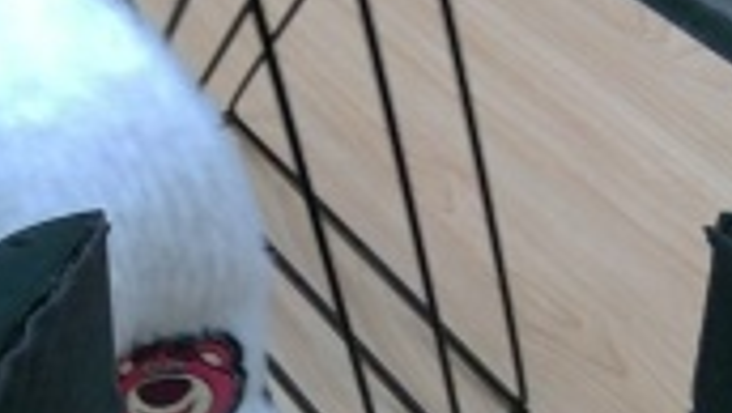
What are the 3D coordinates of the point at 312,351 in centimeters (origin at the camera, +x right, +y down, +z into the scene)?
(-2.0, 5.5, 35.1)

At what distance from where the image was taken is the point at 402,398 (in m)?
0.337

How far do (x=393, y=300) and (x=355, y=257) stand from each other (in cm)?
2.5

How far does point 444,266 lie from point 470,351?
0.142 feet

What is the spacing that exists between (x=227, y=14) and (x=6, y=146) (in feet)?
1.037

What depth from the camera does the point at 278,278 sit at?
37.1 cm

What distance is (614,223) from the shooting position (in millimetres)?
406

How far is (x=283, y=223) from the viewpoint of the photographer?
0.389 metres

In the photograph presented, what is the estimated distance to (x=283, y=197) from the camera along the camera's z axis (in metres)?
0.398

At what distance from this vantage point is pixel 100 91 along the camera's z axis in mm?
170

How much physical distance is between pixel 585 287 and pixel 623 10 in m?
0.190

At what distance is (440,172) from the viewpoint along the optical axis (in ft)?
1.364

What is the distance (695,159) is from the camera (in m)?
0.436

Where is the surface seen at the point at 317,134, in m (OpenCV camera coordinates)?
(-0.023, -0.033, 0.422)

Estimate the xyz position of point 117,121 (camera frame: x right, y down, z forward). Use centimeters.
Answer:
(-4.7, -1.6, 17.1)

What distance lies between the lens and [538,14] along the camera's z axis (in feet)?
1.617

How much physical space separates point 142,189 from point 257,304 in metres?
0.056

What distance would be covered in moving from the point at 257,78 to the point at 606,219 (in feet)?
0.569
